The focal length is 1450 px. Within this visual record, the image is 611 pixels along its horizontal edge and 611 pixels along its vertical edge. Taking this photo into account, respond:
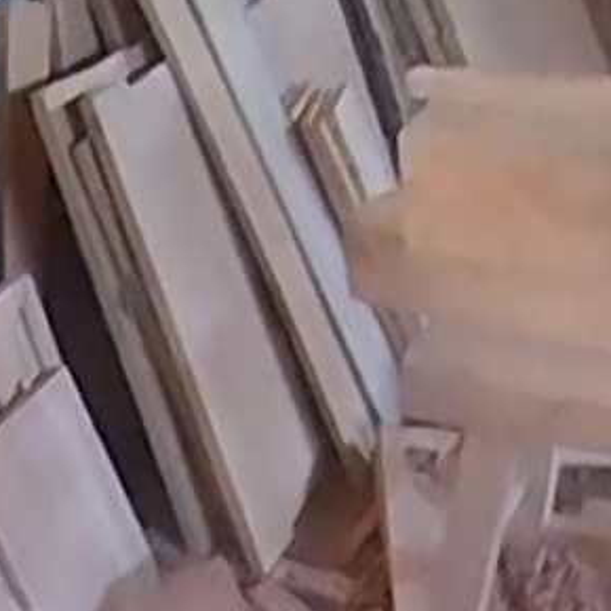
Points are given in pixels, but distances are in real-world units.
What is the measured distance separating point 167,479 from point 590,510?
602 mm

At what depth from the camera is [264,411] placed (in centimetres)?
211.8

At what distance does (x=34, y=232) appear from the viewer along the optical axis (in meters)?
1.885

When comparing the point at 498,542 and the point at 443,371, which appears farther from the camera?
the point at 498,542

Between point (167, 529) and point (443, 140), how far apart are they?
0.763 metres

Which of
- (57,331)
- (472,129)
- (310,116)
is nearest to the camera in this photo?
(472,129)

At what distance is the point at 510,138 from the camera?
1503mm

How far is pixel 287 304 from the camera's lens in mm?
2144

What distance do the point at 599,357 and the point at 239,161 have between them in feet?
2.260

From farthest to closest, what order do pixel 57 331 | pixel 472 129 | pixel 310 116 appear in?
pixel 310 116 → pixel 57 331 → pixel 472 129

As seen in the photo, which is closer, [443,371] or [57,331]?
[443,371]

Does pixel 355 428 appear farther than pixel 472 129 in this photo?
Yes

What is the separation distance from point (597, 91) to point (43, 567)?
914mm

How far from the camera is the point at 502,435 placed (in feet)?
5.576

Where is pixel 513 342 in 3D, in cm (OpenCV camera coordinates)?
(22.4, 4.0, 158.3)

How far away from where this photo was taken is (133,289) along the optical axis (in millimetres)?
1884

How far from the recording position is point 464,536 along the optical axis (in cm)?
190.2

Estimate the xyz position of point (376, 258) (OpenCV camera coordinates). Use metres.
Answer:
(0.078, -0.053, 1.622)

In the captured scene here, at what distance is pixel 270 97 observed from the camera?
2.091 meters

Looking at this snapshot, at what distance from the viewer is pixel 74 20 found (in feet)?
6.207

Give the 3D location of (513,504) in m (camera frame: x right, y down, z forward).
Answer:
(0.266, 0.256, 1.886)

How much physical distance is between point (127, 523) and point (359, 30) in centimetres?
95.1

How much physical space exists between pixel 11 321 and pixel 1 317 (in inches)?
0.74
